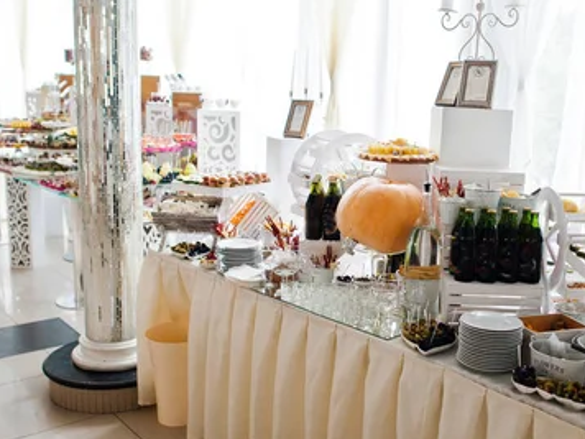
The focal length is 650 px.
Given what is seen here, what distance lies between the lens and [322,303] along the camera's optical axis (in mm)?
2162

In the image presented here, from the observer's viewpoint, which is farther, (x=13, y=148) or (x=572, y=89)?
(x=13, y=148)

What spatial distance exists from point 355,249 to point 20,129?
4.78 metres

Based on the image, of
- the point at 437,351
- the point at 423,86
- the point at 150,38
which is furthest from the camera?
the point at 150,38

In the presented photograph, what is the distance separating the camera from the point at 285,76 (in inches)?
227

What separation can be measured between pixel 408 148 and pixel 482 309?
844 mm

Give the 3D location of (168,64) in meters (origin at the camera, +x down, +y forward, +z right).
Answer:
(-1.66, 7.19, -1.32)

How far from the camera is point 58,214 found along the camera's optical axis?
6.92m

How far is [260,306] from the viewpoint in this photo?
2.32 metres

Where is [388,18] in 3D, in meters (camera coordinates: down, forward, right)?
(-1.43, 4.61, 0.69)

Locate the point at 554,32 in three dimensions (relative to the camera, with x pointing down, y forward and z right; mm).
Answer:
(-1038, 3483, 1448)

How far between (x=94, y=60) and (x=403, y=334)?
1.97 meters

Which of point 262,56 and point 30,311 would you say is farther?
point 262,56

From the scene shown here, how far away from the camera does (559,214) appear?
1827 mm

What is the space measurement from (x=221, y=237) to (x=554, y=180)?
1.95 meters

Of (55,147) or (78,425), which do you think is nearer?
(78,425)

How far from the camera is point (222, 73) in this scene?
6.46 meters

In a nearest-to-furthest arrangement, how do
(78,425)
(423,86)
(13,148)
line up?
(78,425) → (423,86) → (13,148)

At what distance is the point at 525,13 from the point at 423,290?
224 cm

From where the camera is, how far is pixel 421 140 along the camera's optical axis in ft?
14.6

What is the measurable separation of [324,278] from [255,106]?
4039 millimetres

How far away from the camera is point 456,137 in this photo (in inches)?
96.0

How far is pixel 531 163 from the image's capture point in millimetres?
3674
